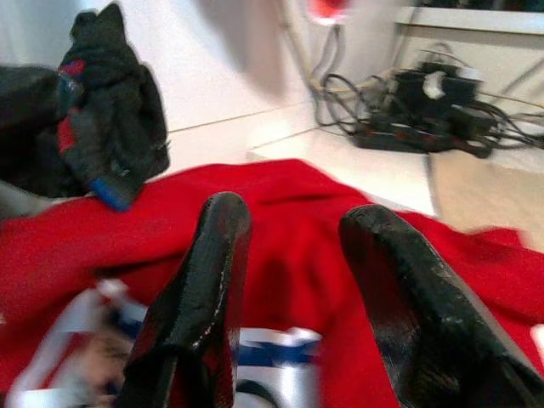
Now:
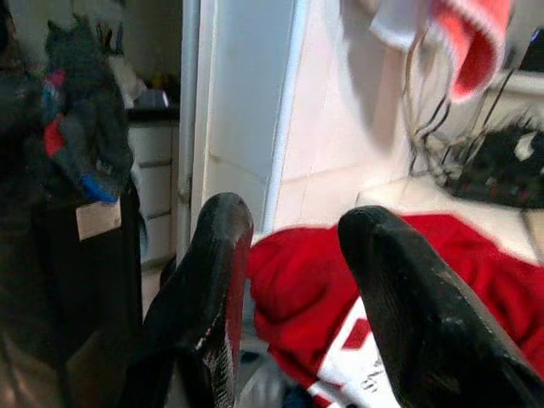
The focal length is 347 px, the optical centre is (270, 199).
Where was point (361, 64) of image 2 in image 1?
out of view
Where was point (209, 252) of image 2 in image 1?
on the gripper
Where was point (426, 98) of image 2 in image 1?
[317, 35]
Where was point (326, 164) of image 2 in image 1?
[194, 117]
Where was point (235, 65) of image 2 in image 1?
out of view
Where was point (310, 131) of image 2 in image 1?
[156, 74]
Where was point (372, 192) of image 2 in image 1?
[270, 147]
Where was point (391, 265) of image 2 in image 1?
on the gripper
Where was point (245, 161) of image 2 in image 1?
hidden
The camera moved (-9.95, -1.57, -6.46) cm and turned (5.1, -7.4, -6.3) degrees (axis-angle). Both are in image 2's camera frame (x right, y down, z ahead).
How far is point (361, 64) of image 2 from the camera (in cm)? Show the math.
Match in image 1: out of view, so can't triangulate
Estimated depth ≈ 41.8 cm
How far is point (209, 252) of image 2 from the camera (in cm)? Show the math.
Match in image 1: it moves with the camera, so can't triangulate
Estimated depth ≈ 7.0 cm
